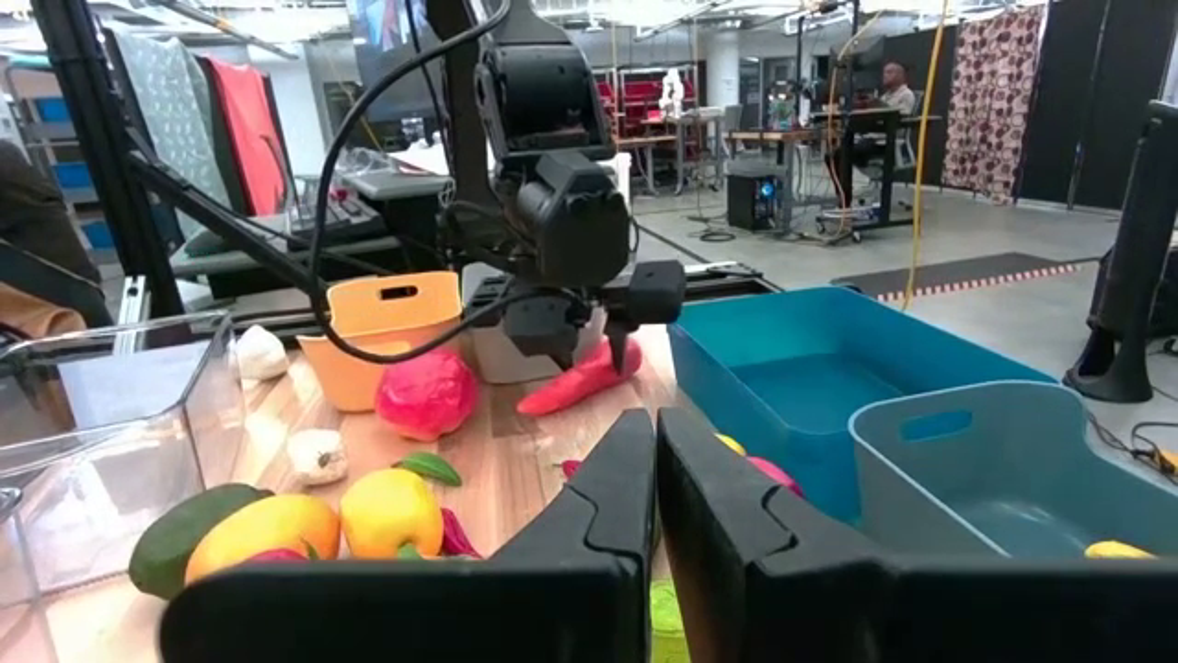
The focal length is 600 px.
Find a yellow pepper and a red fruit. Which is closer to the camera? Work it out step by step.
Yellow pepper: pixel (391, 512), depth ≈ 32.5 cm
Red fruit: pixel (427, 393), depth ≈ 46.9 cm
Comparison: 32.5 < 46.9
Closer: yellow pepper
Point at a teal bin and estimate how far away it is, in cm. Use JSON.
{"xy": [987, 481], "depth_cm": 35.9}
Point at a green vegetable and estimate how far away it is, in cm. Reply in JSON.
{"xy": [166, 546], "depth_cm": 30.8}
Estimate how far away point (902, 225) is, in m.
5.099
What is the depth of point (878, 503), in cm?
29.7
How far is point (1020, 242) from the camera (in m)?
4.499
